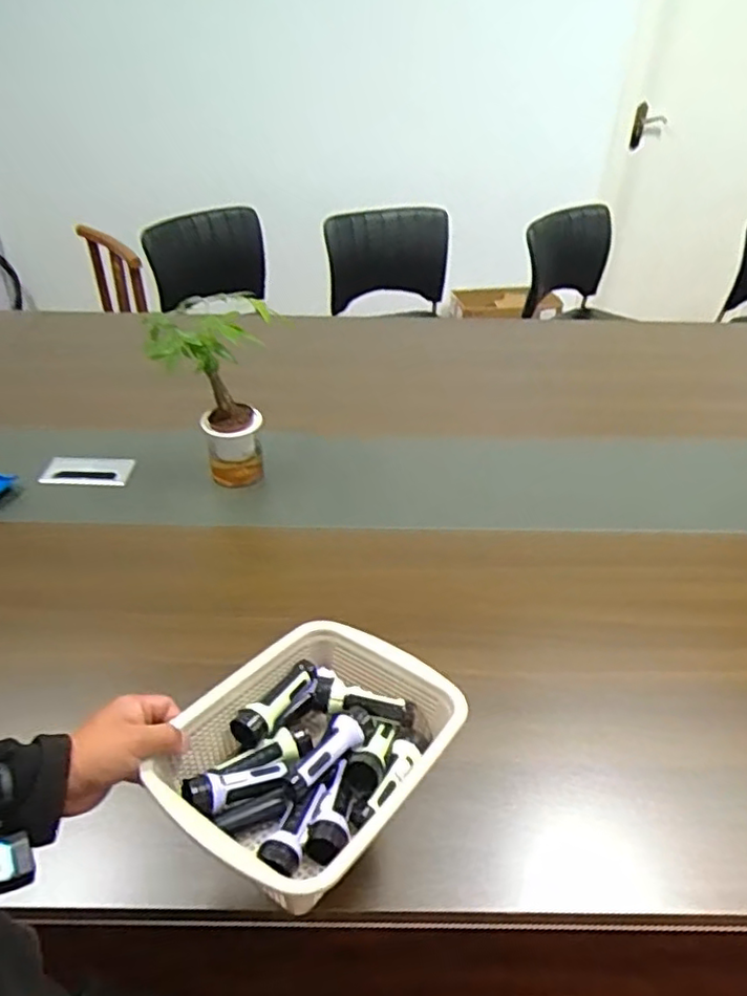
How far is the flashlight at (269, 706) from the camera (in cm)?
64.1
